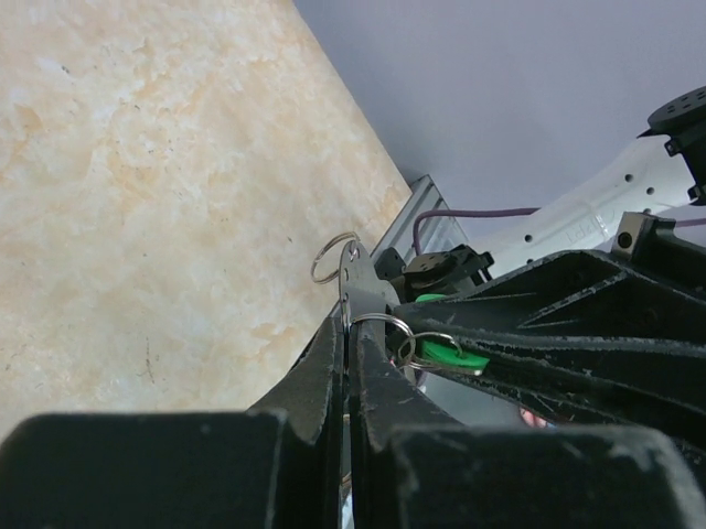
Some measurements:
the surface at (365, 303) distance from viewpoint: 15 cm
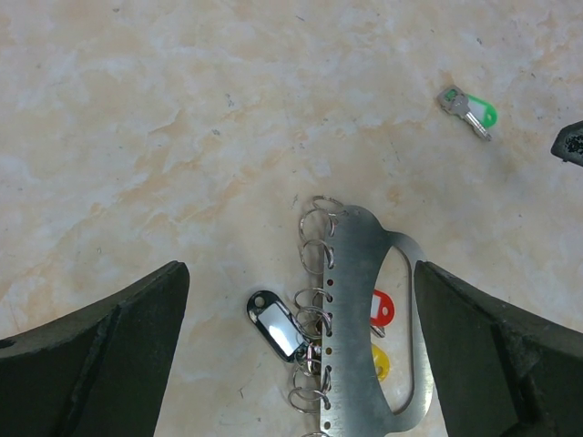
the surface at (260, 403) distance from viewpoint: 23 cm
